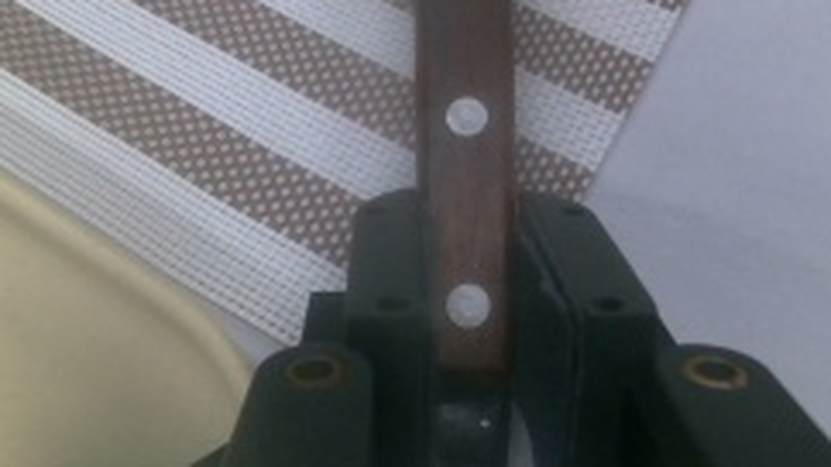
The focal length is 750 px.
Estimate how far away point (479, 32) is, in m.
0.089
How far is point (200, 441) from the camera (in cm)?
10.5
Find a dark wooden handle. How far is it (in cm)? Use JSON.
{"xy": [479, 159], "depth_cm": 8.7}
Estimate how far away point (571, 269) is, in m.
0.077
